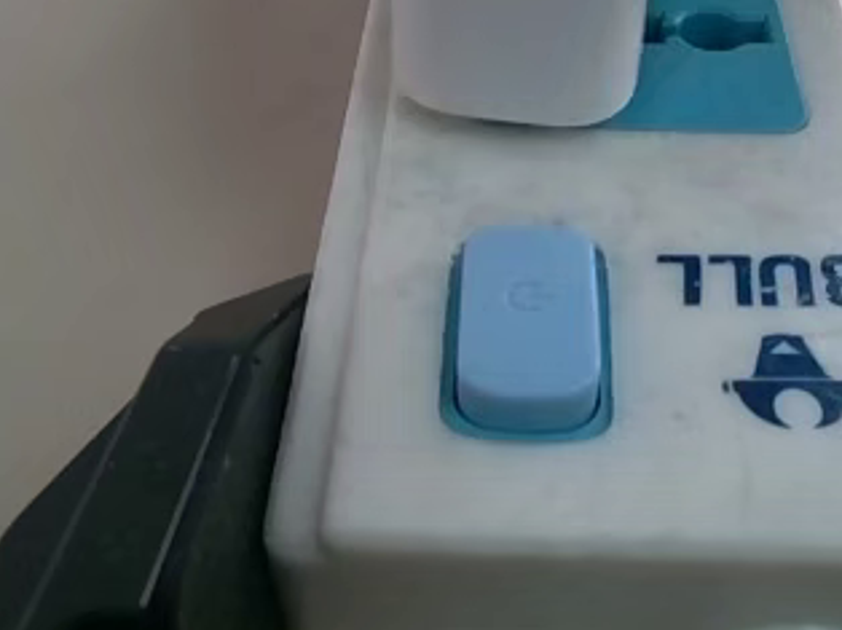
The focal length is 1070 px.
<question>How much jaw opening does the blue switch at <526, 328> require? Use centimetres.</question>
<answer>Approximately 1.3 cm.</answer>
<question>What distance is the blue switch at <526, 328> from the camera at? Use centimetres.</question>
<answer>Approximately 8.4 cm.</answer>
